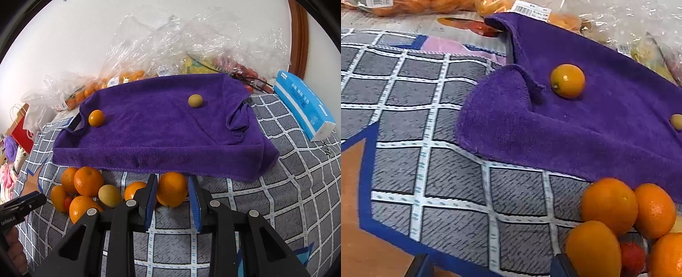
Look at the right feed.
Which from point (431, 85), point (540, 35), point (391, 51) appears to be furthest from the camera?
point (540, 35)

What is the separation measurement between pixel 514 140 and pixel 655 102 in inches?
11.04

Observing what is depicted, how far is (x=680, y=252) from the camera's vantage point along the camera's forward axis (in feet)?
0.431

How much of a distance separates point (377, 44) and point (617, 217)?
0.260 meters

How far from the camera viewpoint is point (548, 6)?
358 mm

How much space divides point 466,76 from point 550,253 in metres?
0.158

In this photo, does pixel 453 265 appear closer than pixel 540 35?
Yes

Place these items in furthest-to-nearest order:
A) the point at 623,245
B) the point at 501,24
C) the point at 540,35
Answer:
the point at 540,35 → the point at 501,24 → the point at 623,245

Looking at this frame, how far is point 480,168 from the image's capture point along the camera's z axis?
0.165m

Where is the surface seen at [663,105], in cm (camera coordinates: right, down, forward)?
(23.2, -6.2, 34.9)

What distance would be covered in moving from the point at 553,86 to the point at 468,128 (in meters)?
0.115

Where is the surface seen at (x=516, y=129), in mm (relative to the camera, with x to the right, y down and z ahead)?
(3, -6, 161)

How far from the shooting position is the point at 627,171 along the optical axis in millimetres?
181

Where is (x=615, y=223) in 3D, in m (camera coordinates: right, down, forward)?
(0.066, 0.050, 0.146)

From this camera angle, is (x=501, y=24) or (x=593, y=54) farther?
(x=593, y=54)

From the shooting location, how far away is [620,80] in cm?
33.9

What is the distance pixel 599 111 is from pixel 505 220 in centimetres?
16.8

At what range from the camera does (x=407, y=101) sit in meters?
0.185

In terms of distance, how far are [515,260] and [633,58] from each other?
369mm

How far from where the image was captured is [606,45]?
0.360 m

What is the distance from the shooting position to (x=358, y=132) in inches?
6.00

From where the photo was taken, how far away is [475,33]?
30.8cm

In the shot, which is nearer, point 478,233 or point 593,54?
point 478,233
